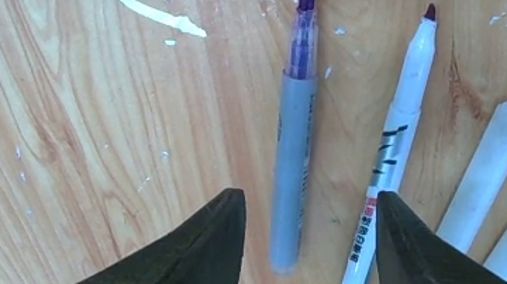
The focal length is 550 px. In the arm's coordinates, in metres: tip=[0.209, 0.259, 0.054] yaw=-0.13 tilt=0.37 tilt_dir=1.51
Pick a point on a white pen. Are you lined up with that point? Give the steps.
White pen: at (386, 177)
Going straight down, the gripper lands at: (315, 141)
Gap right in the picture ≈ 0.023 m
Gap up in the picture ≈ -0.010 m
Picture right, in the arm's axes = (cos(yaw), sin(yaw)) = (cos(-0.13), sin(-0.13)) = (0.992, -0.130)
Picture up, in the arm's axes = (-sin(yaw), cos(yaw)) = (0.130, 0.992)
Move = gap right × picture right + gap up × picture up = 0.023 × (0.992, -0.130) + (-0.010) × (0.130, 0.992) = (0.022, -0.013) m
New position = tip + move = (0.209, 0.259) + (0.022, -0.013) = (0.231, 0.246) m
Distance to move = √(0.022² + (-0.013)²) = 0.026 m
Lined up (within 0.02 m)? 0.026 ≥ 0.02, so no
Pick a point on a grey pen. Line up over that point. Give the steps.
Grey pen: at (293, 151)
Going straight down, the gripper lands at: (315, 141)
Gap right in the picture ≈ -0.008 m
Gap up in the picture ≈ -0.002 m
Picture right, in the arm's axes = (cos(yaw), sin(yaw)) = (cos(-0.13), sin(-0.13)) = (0.992, -0.130)
Picture up, in the arm's axes = (-sin(yaw), cos(yaw)) = (0.130, 0.992)
Move = gap right × picture right + gap up × picture up = -0.008 × (0.992, -0.130) + (-0.002) × (0.130, 0.992) = (-0.008, -0.001) m
New position = tip + move = (0.209, 0.259) + (-0.008, -0.001) = (0.201, 0.258) m
Distance to move = √((-0.008)² + (-0.001)²) = 0.008 m
Lined up before moving (within 0.02 m)? 0.008 < 0.02, so yes
